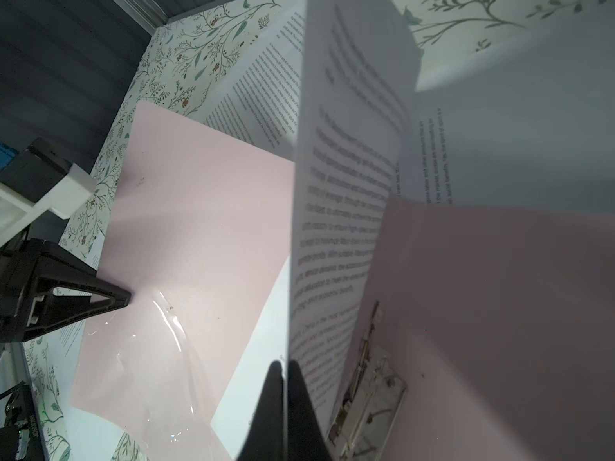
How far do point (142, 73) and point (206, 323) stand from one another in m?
0.57

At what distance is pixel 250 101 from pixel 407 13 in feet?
0.60

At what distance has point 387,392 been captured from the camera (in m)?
0.17

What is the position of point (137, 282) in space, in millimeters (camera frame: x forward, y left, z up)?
(239, 162, -47)

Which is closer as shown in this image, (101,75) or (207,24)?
(207,24)

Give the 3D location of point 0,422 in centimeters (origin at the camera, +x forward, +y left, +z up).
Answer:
(44.9, 57.3, -33.5)

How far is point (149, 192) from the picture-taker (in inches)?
8.75

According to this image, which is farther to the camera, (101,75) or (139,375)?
(101,75)

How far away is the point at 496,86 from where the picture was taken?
0.627ft

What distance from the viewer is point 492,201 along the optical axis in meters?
0.17

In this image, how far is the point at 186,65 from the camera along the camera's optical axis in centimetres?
44.5

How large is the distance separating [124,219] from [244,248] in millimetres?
113

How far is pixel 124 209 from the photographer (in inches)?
8.80

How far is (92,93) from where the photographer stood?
0.56 metres

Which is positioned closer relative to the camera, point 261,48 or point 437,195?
point 437,195

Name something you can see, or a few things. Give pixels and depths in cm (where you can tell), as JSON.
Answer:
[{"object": "metal clip", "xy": [370, 388], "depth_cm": 18.0}, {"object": "printed file sheet", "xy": [346, 168]}]

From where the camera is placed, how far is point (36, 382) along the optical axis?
423mm

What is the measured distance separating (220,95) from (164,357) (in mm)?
319
